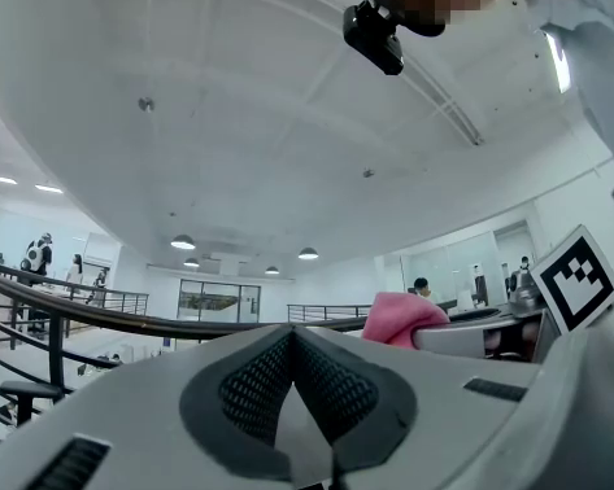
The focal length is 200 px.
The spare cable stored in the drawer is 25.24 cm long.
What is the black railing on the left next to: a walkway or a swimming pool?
A walkway
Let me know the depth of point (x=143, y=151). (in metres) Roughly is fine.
2.5
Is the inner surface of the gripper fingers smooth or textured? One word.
Textured
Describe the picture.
A fisheye view past a gripper's dark fingers shows a bright white room with hanging lamps, black railings, a pink cloth and a black-and-white square marker.
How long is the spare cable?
25.24 cm
